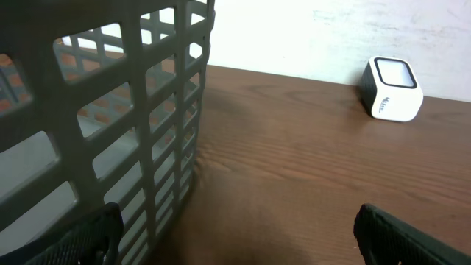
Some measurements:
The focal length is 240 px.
[INFO] the large grey basket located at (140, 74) L/R of the gripper: left
[INFO] fingertips to the large grey basket along approach axis: 45 millimeters
